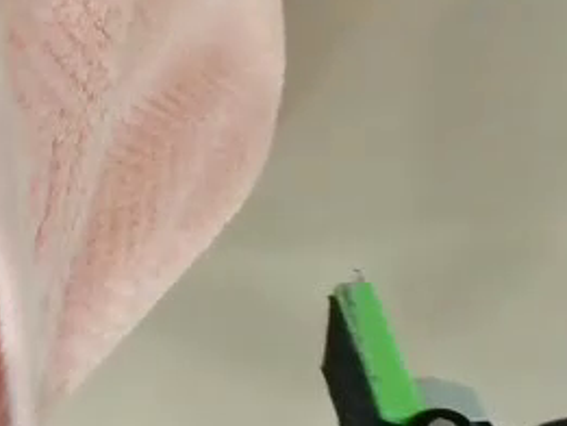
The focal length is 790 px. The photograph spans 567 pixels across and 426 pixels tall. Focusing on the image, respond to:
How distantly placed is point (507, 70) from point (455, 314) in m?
0.170

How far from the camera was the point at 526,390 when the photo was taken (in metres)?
0.555

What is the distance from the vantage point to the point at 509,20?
1.539 feet

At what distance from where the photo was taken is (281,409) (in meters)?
0.585

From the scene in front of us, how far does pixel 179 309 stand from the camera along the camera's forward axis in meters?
0.566

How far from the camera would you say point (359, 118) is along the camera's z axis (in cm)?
50.2

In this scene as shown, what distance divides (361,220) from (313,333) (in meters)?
0.092

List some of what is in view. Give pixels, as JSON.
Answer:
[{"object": "towel", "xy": [94, 5]}]

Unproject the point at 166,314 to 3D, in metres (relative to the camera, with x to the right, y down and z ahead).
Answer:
(-0.084, 0.074, 0.568)

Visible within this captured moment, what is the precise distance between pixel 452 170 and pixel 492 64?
0.073m

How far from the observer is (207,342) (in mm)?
573

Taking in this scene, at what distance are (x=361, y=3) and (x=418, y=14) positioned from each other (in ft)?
0.118

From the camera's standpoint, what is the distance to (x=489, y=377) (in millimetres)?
554

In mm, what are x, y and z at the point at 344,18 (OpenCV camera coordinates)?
(40, -119, 480)

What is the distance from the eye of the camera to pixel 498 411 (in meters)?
0.563
